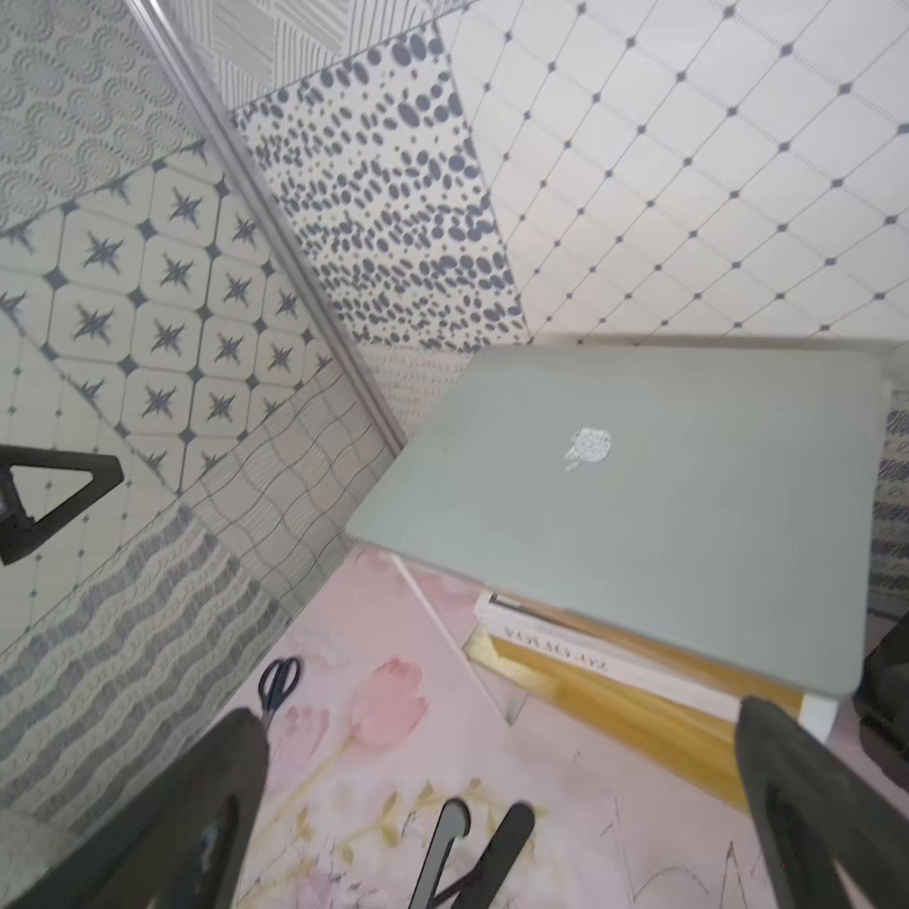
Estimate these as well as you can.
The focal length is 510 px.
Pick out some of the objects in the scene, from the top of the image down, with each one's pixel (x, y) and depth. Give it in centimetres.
- silver laptop: [716, 504]; 27.5 cm
- white book: [504, 622]; 47.4 cm
- black scissors: [282, 677]; 75.5 cm
- yellow book: [697, 746]; 38.2 cm

